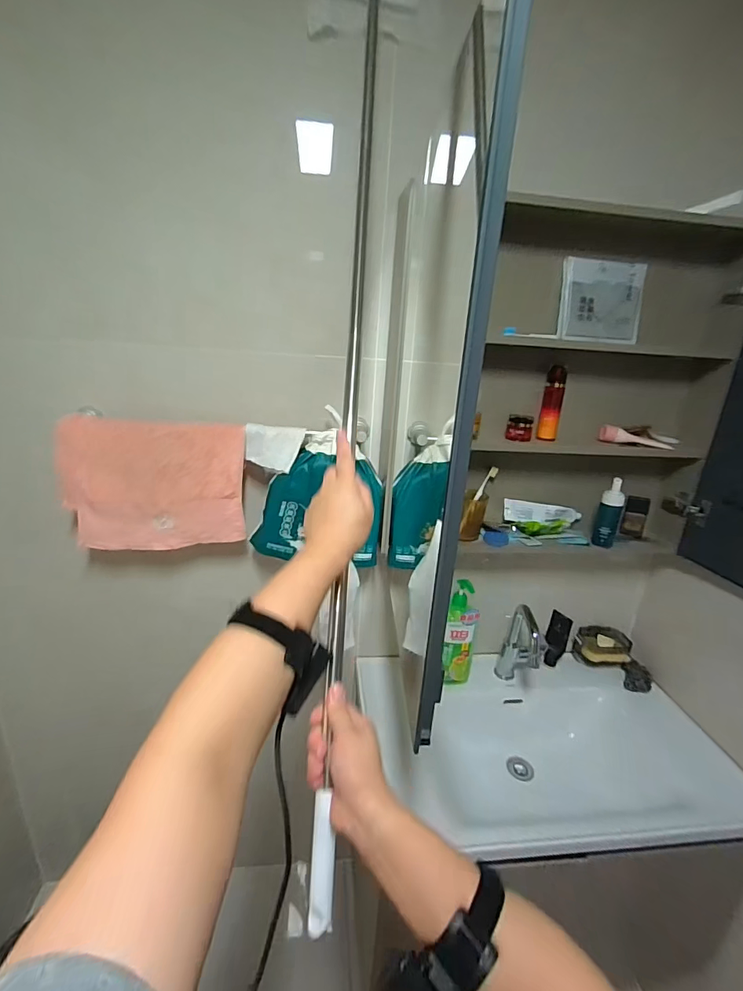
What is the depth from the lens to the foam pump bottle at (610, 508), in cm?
102.0
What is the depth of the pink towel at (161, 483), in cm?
90.1
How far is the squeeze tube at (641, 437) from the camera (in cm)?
101.3
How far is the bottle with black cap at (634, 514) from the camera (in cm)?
111.6
